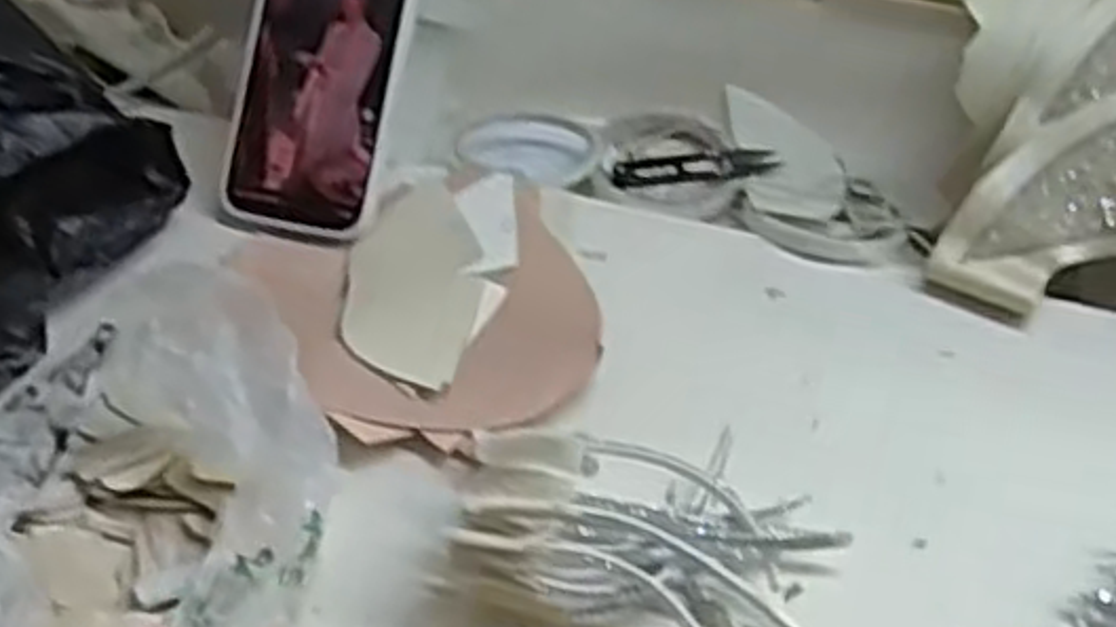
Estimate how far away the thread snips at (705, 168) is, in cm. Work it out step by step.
Endpoints: (608, 176), (780, 160)
True span ~ 10.0 cm
Span in pixels = sqrt((780 - 608)**2 + (176 - 160)**2) = 173 px
Focal length ~ 1280 px
Depth = focal length * true span / span in pixels = 1280 * 10.0 / 173 = 74.0 cm
